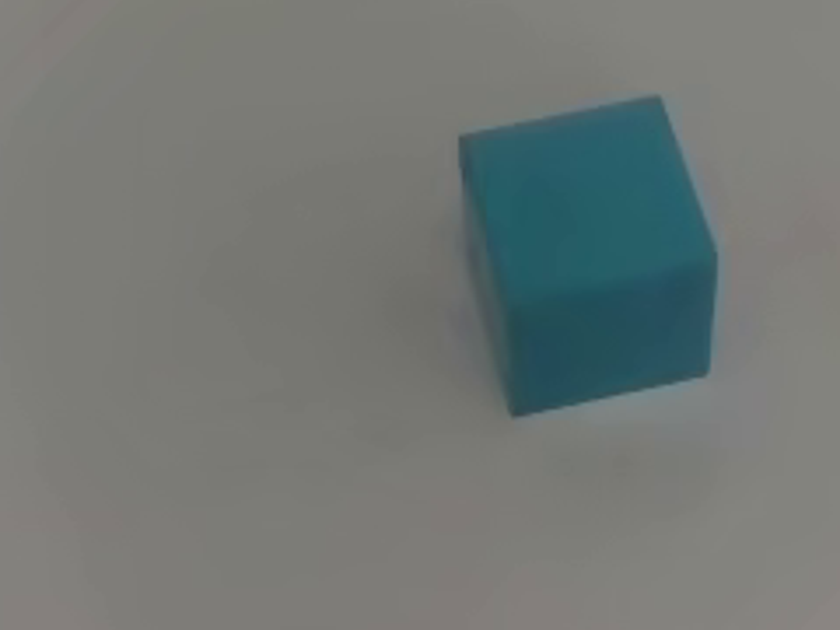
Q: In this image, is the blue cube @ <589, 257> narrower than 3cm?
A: No
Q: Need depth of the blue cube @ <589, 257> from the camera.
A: About 38cm
